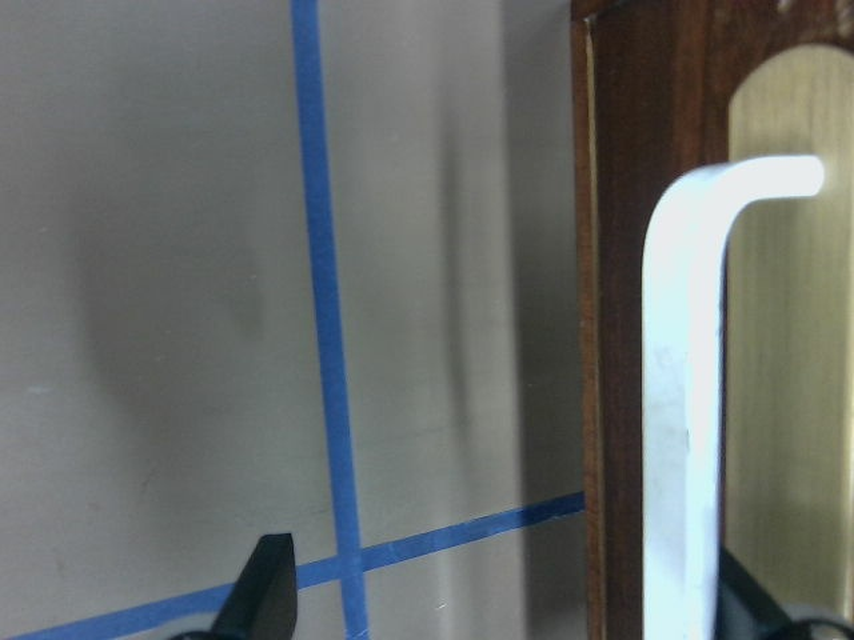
Before grasping, in my camera's picture, do I need to go up or down to point straight at the white handle seen at (x=679, y=402)?
Options: down | up
up
Would you say the white handle seen at (x=679, y=402) is left or right of the gripper?
Options: right | left
right
